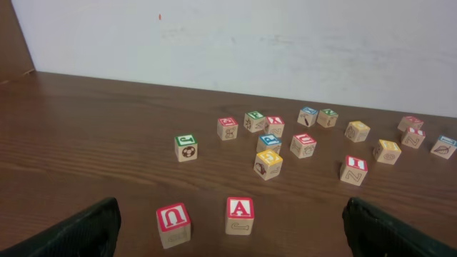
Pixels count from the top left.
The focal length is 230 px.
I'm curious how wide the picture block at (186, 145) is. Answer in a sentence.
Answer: The picture block at (186, 145) is approximately 1.3 inches in width.
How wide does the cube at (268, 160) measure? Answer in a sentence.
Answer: To grasp the cube at (268, 160), the gripper must open about 1.9 inches.
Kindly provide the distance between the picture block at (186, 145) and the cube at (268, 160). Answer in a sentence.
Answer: Going straight from the picture block at (186, 145) to the cube at (268, 160) covers 5.0 inches.
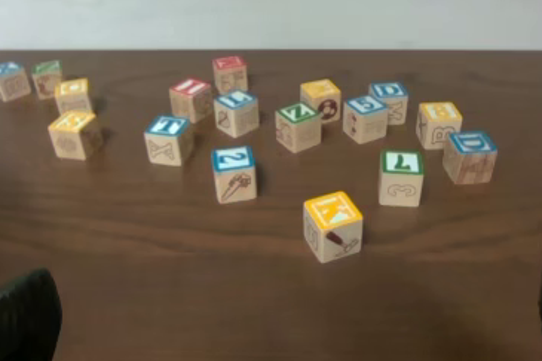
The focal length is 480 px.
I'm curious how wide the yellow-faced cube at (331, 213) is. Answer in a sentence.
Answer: The yellow-faced cube at (331, 213) is approximately 1.5 inches in width.
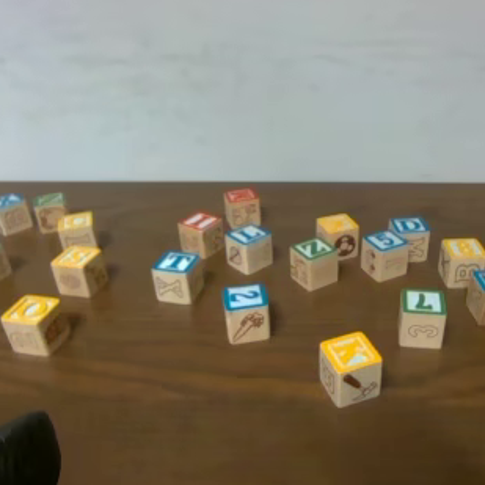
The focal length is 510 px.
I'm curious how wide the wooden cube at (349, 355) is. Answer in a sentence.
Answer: The wooden cube at (349, 355) is approximately 1.6 inches in width.
